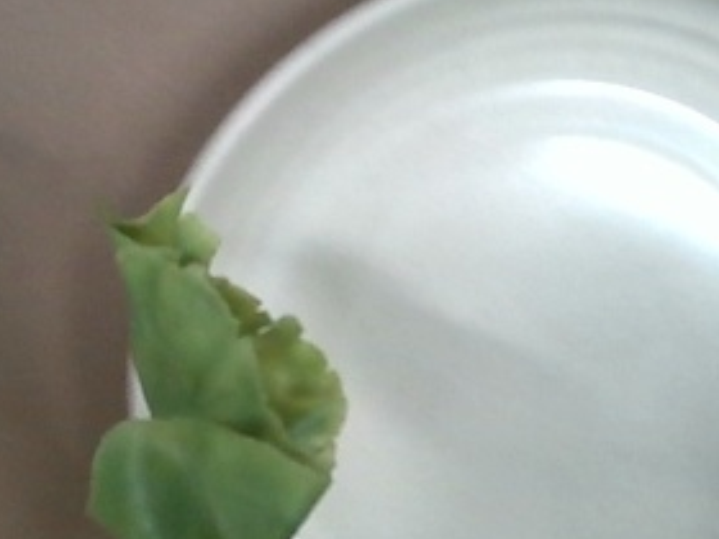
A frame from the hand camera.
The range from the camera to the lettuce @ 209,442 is 12 cm.
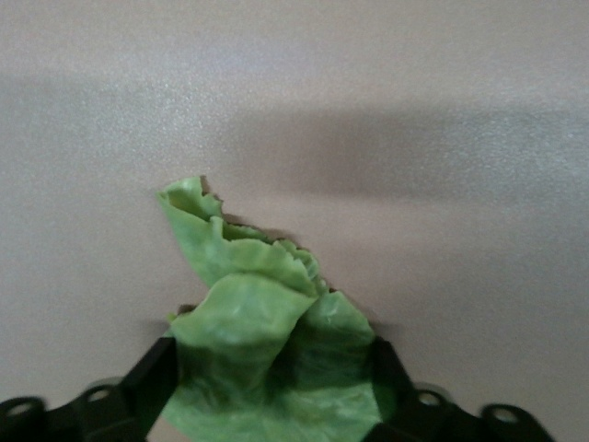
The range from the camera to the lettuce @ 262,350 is 13 cm.
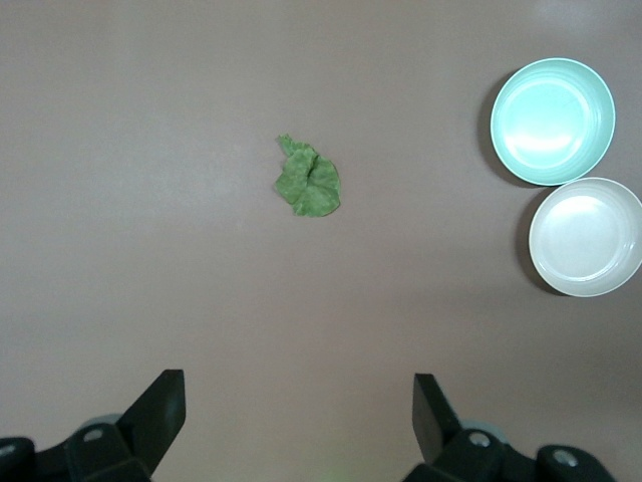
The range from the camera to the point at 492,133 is 62 cm.
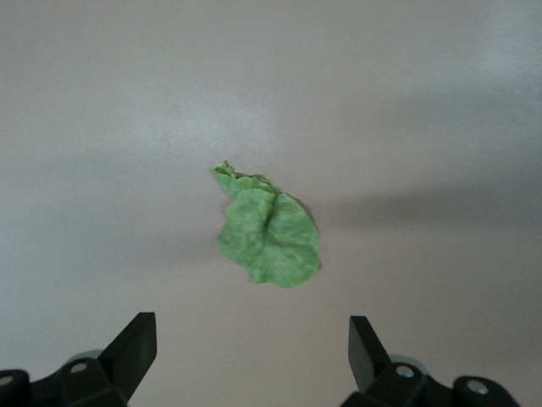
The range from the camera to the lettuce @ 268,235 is 33 cm.
